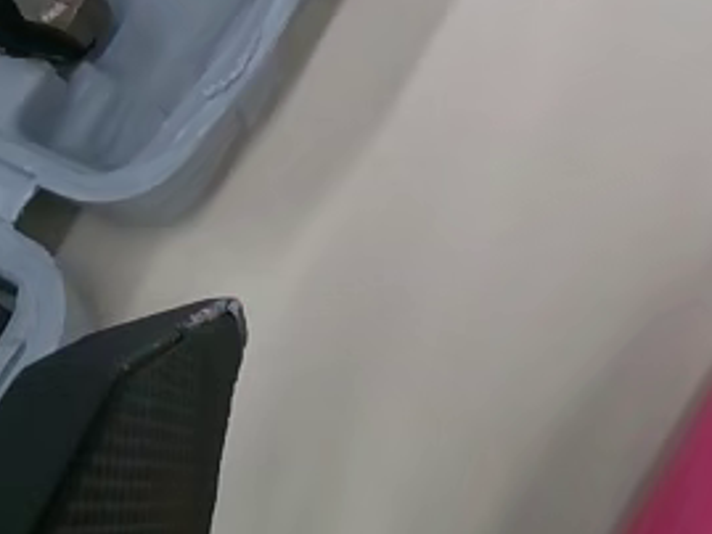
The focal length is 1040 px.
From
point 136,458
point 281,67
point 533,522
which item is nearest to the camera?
point 136,458

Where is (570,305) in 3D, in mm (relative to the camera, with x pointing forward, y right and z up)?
(169, 35, -6)

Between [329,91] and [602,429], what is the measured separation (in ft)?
0.25

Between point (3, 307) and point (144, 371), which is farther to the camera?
point (3, 307)

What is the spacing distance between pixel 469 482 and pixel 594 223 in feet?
0.16

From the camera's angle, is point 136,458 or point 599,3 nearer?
point 136,458

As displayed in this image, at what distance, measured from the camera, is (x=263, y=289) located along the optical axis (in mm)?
179

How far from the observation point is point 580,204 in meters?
0.17

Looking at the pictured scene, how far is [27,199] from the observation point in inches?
6.85

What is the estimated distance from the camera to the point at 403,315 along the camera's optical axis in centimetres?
17.3

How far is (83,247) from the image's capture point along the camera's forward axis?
0.601ft

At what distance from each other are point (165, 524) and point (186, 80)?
0.11 m

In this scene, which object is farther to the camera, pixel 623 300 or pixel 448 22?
pixel 448 22

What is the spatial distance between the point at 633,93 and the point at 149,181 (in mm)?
83

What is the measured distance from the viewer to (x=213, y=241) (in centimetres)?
18.2

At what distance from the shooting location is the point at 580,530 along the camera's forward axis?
0.16 m

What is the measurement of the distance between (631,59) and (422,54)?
3.8 cm

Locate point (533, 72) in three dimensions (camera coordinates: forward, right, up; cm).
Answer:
(18.4, 3.2, 3.5)

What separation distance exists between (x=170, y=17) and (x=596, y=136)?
78 millimetres

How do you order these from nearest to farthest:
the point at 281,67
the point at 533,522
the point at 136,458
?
the point at 136,458, the point at 533,522, the point at 281,67

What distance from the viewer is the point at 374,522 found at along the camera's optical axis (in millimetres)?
164

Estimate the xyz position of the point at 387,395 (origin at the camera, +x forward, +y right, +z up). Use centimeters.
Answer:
(17.0, 0.5, -2.1)

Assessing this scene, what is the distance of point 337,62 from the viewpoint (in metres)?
0.19
